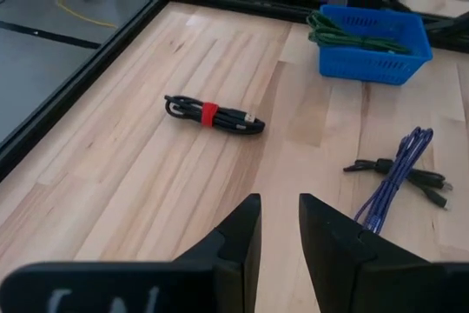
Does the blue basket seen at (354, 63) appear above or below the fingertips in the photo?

Above.

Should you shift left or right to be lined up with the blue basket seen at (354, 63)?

Right.

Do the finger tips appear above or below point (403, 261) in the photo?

Above.

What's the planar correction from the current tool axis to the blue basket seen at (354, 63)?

Right 12.6 cm / up 4.7 cm.

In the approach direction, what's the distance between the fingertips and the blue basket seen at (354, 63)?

Around 31.6 cm.

